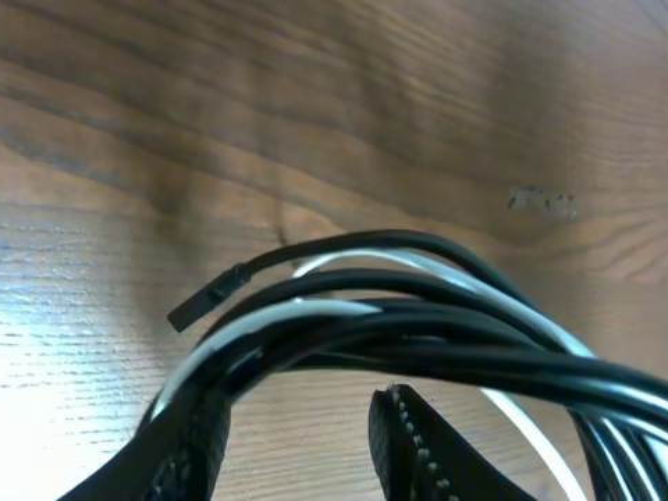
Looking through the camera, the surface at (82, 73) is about fifteen centimetres away.
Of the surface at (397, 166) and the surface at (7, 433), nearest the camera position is the surface at (7, 433).
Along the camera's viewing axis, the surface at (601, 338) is forty centimetres out.
